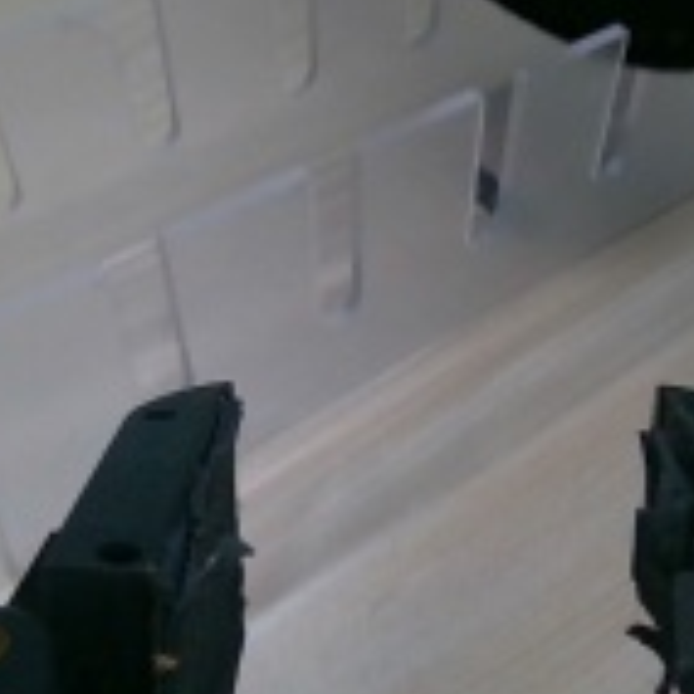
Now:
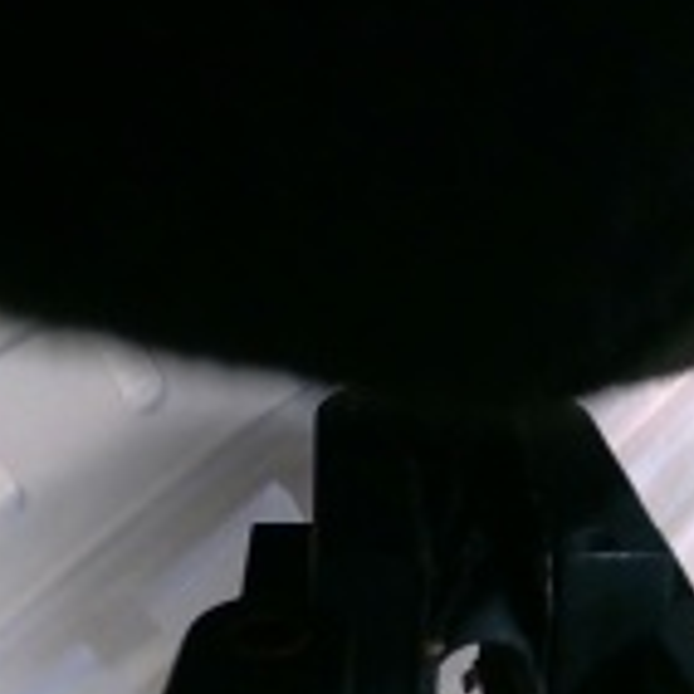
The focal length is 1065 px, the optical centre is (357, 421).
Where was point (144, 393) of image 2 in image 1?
[293, 83]
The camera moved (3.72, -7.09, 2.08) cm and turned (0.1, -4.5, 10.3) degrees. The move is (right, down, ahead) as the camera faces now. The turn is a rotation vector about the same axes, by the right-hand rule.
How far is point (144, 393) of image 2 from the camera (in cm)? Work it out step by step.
In image 1: (293, 83)
Lens distortion: small
With the camera's turn undone = (293, 83) rotated by (-0.1, 4.5, -10.3) degrees = (317, 96)
Parallax in y = 96 - 393 = -297 px
Pixels from centre = 96 - 421 = -325 px
Depth = (focal length * move down - pixels from centre * move ahead) / parallax = (1065 * (-7.09) - (-325) * 2.08) / (-297) = (-7550.85 - (-676)) / (-297) = -6874.85 / (-297) = 23.1 cm
